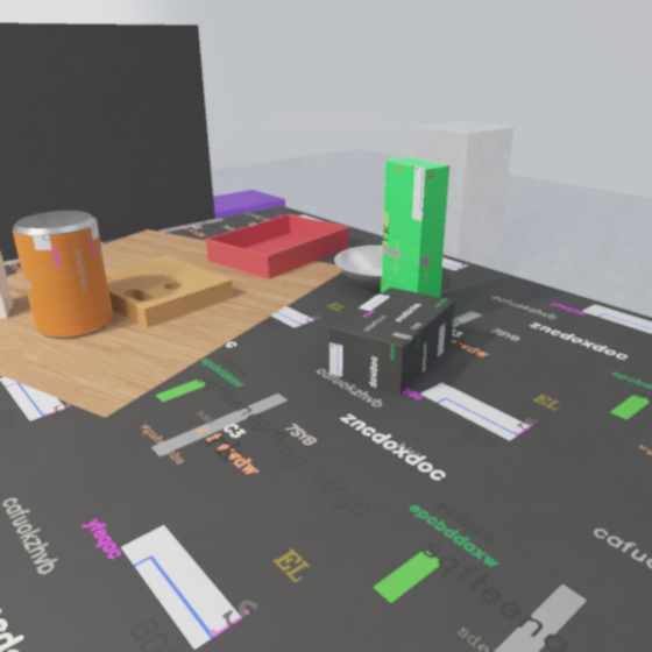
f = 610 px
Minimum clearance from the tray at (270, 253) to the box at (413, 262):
15.8 cm
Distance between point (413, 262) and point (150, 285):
28.7 cm
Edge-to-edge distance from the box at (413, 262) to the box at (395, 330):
1.4 cm
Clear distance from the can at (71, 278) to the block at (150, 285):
0.8 cm
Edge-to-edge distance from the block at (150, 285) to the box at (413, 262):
16.8 cm
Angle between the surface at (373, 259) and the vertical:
45°
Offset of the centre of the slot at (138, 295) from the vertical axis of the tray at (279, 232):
23.9 cm
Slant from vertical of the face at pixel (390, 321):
90°
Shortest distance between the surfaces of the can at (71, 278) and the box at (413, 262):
28.0 cm
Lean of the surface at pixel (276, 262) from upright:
0°
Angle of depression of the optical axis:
25°
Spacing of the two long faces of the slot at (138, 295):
1.7 cm
